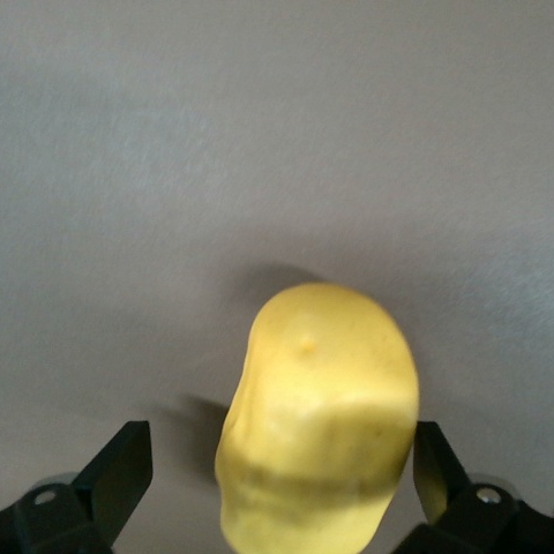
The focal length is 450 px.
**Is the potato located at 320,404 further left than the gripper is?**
no

